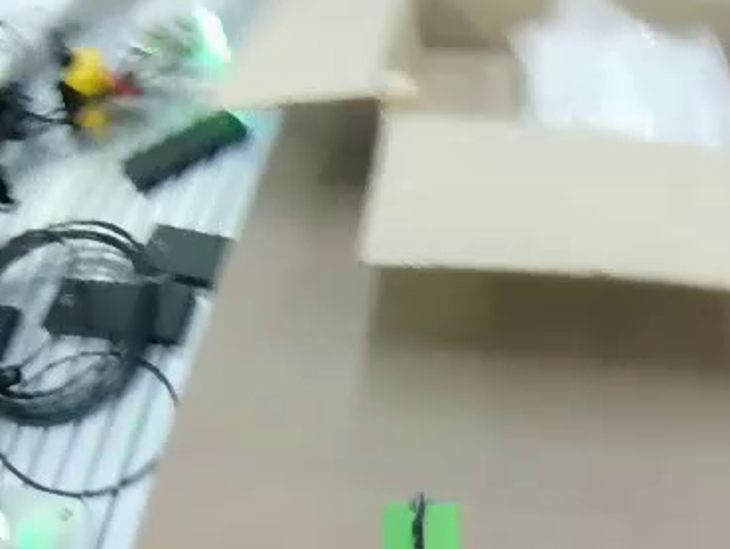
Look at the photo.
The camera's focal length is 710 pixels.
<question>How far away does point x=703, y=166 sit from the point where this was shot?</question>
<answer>395 millimeters</answer>
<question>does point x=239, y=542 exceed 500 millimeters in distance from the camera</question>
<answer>no</answer>
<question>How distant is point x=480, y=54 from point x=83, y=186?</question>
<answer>488 millimeters</answer>
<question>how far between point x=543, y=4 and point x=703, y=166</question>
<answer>294 millimeters</answer>
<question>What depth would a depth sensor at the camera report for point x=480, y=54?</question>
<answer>665 millimeters</answer>
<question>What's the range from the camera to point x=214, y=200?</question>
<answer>778 millimeters</answer>
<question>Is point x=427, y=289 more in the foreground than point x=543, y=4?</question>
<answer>yes</answer>
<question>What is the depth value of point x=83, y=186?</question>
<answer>811 millimeters</answer>
